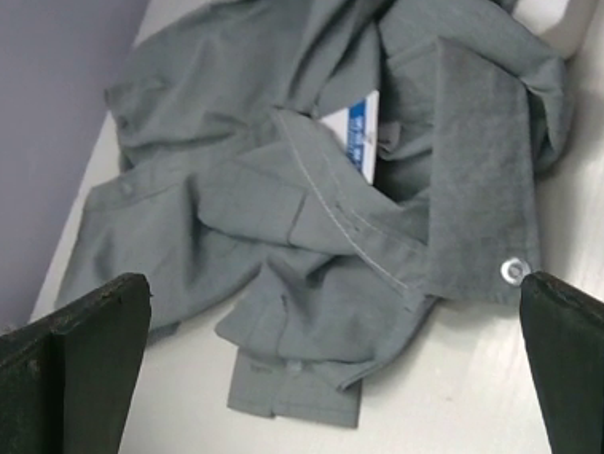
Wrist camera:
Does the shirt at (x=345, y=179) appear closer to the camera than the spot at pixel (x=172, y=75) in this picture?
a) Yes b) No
a) Yes
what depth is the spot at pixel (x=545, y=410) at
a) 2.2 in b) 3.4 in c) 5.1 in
c) 5.1 in
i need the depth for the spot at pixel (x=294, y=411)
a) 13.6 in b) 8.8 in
a) 13.6 in
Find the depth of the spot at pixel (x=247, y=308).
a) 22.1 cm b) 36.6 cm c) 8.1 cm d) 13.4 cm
b) 36.6 cm
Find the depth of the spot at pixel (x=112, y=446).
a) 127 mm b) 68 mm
a) 127 mm
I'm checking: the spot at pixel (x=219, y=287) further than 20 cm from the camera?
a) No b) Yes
b) Yes
